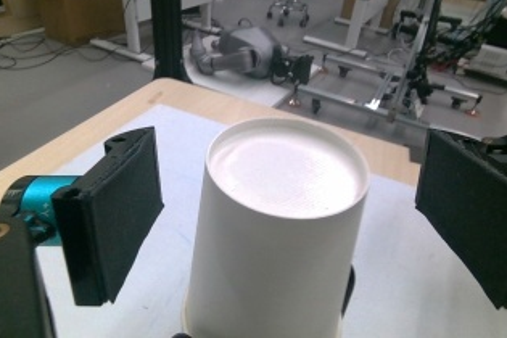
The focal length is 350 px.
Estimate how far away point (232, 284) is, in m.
0.116
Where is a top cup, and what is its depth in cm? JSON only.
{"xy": [282, 218], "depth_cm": 10.0}
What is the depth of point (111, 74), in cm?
196.9
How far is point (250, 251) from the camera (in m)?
0.107
